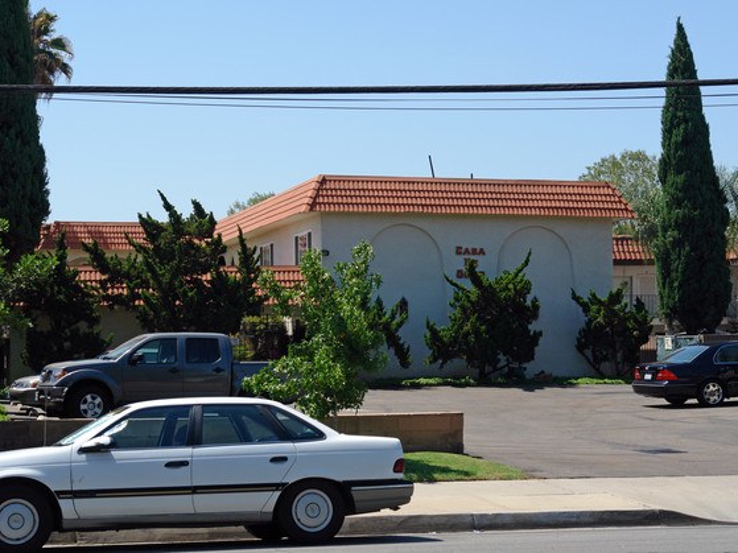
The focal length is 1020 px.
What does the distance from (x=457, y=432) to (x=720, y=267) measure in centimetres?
2222

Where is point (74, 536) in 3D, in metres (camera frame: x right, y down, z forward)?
(-3.44, 3.04, 11.84)

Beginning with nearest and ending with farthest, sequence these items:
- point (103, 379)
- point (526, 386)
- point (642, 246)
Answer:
point (103, 379) < point (526, 386) < point (642, 246)

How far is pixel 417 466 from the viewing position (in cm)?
1587

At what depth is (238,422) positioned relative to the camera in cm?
1082

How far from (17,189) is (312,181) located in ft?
51.2

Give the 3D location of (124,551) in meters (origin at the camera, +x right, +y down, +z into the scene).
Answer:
(-2.63, 2.96, 10.91)

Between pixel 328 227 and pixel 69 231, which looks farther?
pixel 69 231

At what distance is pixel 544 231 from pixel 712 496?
2238 cm

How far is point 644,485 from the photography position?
1492 centimetres

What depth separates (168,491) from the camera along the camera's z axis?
33.7 ft

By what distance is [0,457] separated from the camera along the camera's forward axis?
10.2m

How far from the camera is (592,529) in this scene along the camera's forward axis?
479 inches

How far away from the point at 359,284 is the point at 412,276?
1839cm

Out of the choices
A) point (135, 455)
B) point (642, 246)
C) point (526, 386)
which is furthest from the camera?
point (642, 246)

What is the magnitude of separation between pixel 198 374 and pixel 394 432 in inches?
156

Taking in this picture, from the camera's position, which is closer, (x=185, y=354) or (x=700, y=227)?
(x=185, y=354)

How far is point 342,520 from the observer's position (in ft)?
35.7

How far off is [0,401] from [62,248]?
421 centimetres

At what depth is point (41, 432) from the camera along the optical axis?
16.6 metres

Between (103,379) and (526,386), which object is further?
(526,386)

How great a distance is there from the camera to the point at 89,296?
2734 cm

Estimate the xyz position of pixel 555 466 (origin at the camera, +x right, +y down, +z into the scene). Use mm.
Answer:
(3037, 3103, 16678)
